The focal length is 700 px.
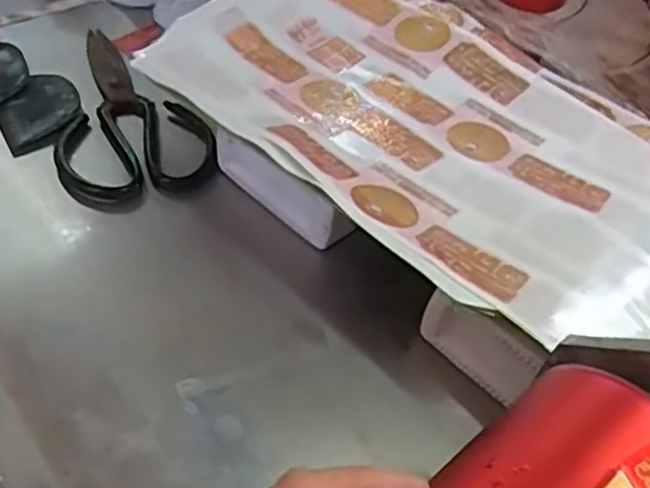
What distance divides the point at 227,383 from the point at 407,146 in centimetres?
18.5

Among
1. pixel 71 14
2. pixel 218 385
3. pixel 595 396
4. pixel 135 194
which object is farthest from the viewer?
pixel 71 14

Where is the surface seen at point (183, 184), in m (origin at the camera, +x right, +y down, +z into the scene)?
(-0.095, -0.040, 0.467)

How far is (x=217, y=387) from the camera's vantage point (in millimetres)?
370

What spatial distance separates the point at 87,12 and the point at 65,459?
39.8 cm

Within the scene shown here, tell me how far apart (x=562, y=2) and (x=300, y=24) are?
0.894ft

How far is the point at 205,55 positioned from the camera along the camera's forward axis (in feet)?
1.522

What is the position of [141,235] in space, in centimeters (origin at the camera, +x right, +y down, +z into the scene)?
(-11.5, -0.6, 43.6)

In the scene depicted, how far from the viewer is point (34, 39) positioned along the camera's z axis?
553 mm

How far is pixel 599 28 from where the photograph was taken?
0.625m

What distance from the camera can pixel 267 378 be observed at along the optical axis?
0.379 meters

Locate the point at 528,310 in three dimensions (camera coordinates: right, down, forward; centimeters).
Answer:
(10.2, 3.4, 35.1)

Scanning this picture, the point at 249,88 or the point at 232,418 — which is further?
the point at 249,88

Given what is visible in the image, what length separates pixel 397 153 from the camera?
43.7 centimetres

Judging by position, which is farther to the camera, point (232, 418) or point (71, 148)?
point (71, 148)

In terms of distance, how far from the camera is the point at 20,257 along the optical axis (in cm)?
41.8

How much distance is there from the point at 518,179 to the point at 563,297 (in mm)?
100

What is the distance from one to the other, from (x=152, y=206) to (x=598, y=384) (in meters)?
0.299

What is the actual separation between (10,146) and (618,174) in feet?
1.311

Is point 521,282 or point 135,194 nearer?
point 521,282

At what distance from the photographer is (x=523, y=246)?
0.388m

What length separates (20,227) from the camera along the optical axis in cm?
42.6

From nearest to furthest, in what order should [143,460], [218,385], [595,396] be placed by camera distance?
1. [595,396]
2. [143,460]
3. [218,385]
